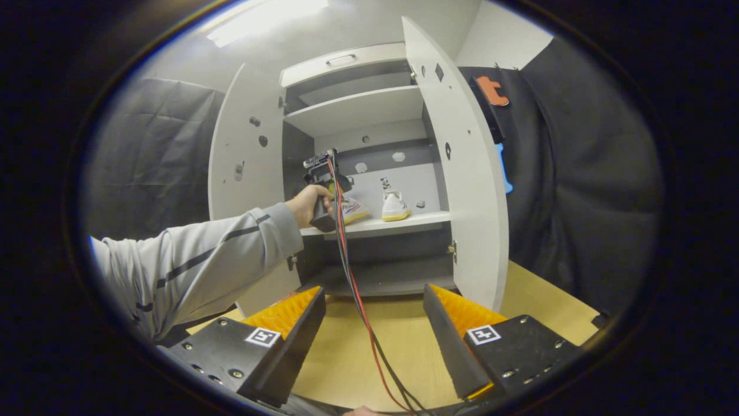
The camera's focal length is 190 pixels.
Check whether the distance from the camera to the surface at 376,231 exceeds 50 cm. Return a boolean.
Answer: true
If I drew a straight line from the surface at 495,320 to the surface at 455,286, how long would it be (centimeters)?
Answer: 43.9 cm
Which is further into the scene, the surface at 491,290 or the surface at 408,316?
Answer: the surface at 408,316
